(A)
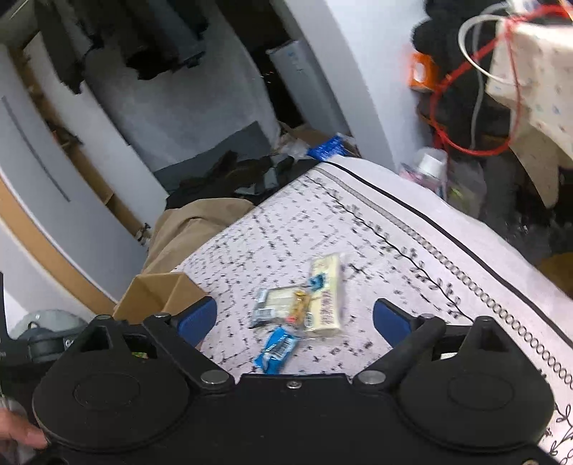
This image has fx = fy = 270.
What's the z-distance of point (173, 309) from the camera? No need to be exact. Looks like 36 cm.
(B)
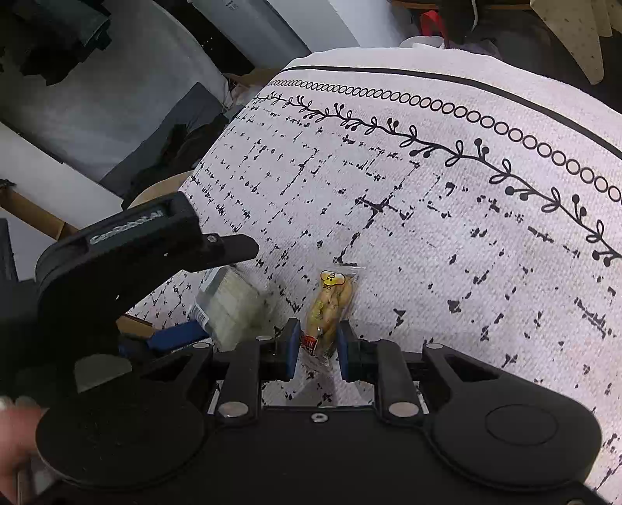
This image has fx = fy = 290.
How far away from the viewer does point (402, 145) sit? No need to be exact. I'd say 20 cm.
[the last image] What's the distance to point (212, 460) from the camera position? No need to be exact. Estimated at 4 cm.
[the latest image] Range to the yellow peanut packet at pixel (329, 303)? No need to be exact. It's about 16 cm away.
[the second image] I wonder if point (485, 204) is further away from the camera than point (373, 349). Yes
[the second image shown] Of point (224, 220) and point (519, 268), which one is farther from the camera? I think point (224, 220).
